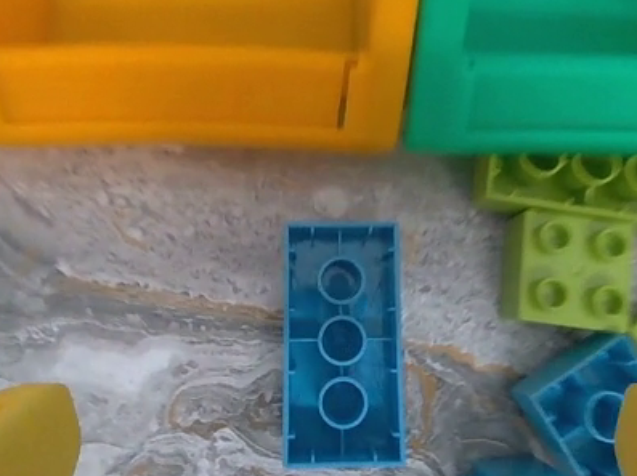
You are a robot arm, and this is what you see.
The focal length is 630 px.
Using column numbers that increase to the right, is the column of the small blue plastic brick seen at column 345, row 354 the bigger number compared with the lime green brick seen at column 565, row 262? Answer: no
If a vertical line is drawn on the image halfway between the small blue plastic brick seen at column 345, row 354 and the lime green brick seen at column 565, row 262, is the lime green brick seen at column 565, row 262 to its left or right? Answer: right
